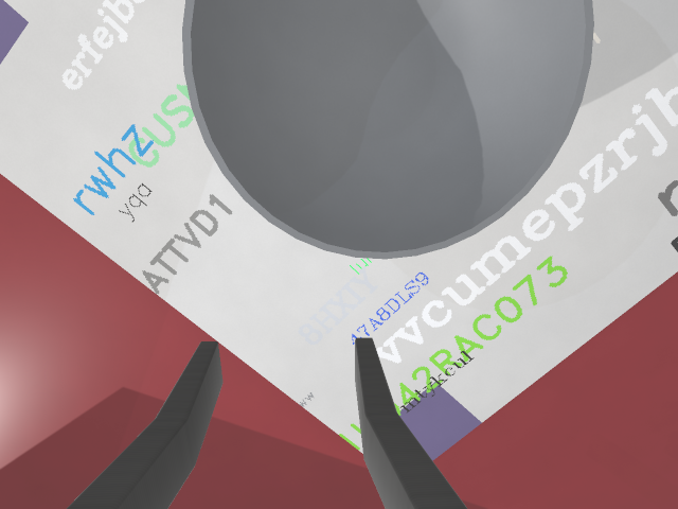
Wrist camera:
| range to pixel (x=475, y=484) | 11.6 inches. |
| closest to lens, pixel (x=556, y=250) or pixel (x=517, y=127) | Pixel (x=517, y=127). |
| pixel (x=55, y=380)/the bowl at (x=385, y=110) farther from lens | Pixel (x=55, y=380). |
